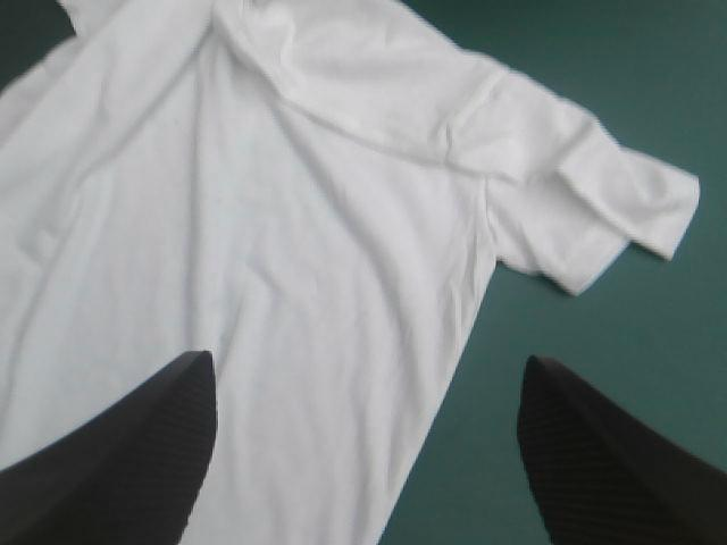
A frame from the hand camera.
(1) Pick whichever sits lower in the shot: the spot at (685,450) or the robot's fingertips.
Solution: The spot at (685,450) is lower in the shot.
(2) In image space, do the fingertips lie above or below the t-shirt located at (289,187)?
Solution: In the picture, the fingertips are below the t-shirt located at (289,187).
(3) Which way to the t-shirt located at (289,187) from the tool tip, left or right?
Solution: Left, no doubt.
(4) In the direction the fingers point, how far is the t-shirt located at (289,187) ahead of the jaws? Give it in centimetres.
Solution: Roughly 25.9 cm.
